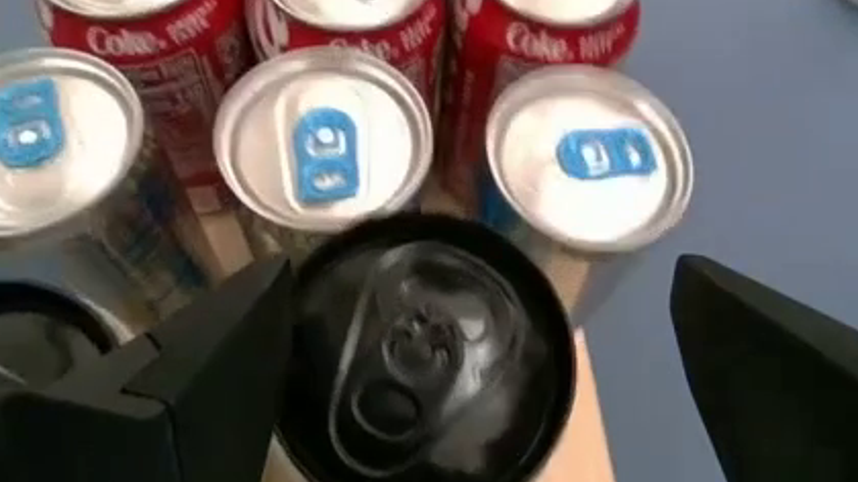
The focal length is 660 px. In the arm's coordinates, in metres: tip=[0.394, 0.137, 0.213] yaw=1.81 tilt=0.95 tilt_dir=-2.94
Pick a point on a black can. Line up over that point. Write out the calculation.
Black can: pixel (432, 364)
Going straight down, the gripper lands at: (481, 323)
Error right in the image ≈ -0.009 m
Error up in the image ≈ -0.008 m
Image right, in the arm's axes = (cos(yaw), sin(yaw)) = (cos(1.81), sin(1.81)) = (-0.237, 0.972)
Image up, in the arm's axes = (-sin(yaw), cos(yaw)) = (-0.972, -0.237)
Move = error right * image right + error up * image up = -0.009 * (-0.237, 0.972) + (-0.008) * (-0.972, -0.237) = (0.010, -0.007) m
Goal = tip + move = (0.394, 0.137) + (0.010, -0.007) = (0.404, 0.130) m
Distance to move = sqrt(0.010^2 + (-0.007)^2) = 0.012 m
Lined up to begin with (within 0.02 m)? 0.012 < 0.02, so yes
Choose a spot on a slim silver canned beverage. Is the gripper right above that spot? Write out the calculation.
Slim silver canned beverage: pixel (37, 178)
Going straight down, the gripper lands at: (481, 323)
Error right in the image ≈ -0.097 m
Error up in the image ≈ 0.036 m
Image right, in the arm's axes = (cos(yaw), sin(yaw)) = (cos(1.81), sin(1.81)) = (-0.237, 0.972)
Image up, in the arm's axes = (-sin(yaw), cos(yaw)) = (-0.972, -0.237)
Move = error right * image right + error up * image up = -0.097 * (-0.237, 0.972) + 0.036 * (-0.972, -0.237) = (-0.012, -0.103) m
Goal = tip + move = (0.394, 0.137) + (-0.012, -0.103) = (0.382, 0.034) m
Distance to move = sqrt((-0.012)^2 + (-0.103)^2) = 0.104 m
Lined up (within 0.02 m)? 0.104 >= 0.02, so no
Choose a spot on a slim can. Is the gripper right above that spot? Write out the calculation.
Slim can: pixel (587, 188)
Going straight down, the gripper lands at: (481, 323)
Error right in the image ≈ 0.030 m
Error up in the image ≈ 0.041 m
Image right, in the arm's axes = (cos(yaw), sin(yaw)) = (cos(1.81), sin(1.81)) = (-0.237, 0.972)
Image up, in the arm's axes = (-sin(yaw), cos(yaw)) = (-0.972, -0.237)
Move = error right * image right + error up * image up = 0.030 * (-0.237, 0.972) + 0.041 * (-0.972, -0.237) = (-0.047, 0.019) m
Goal = tip + move = (0.394, 0.137) + (-0.047, 0.019) = (0.347, 0.156) m
Distance to move = sqrt((-0.047)^2 + 0.019^2) = 0.051 m
Lined up (within 0.02 m)? 0.051 >= 0.02, so no
